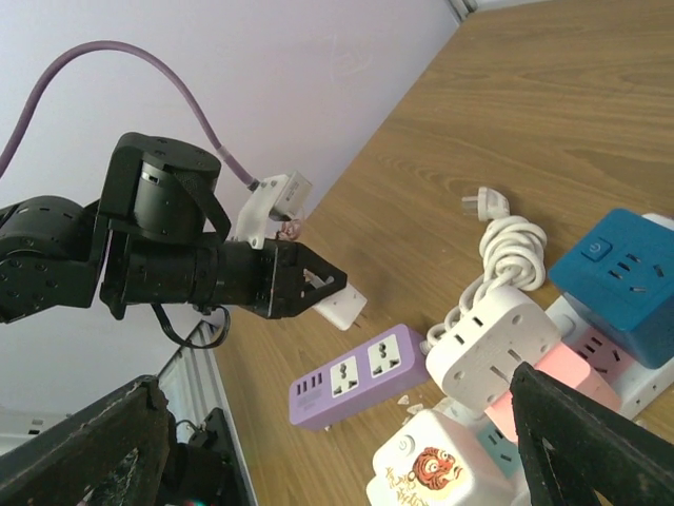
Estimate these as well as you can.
Which of the two, the spot at (265, 76) or the spot at (559, 213), is further from the camera?
=> The spot at (265, 76)
which of the spot at (44, 150) and the spot at (594, 422) does the camera see from farther away
=> The spot at (44, 150)
The spot at (272, 362) is it farther from camera than the spot at (635, 75)? True or false?
=> True
Could you tell me how far apart the spot at (272, 362) and the spot at (502, 260) really are?
=> 340 millimetres
What's the range from the camera to the spot at (502, 260)?
=> 336 millimetres
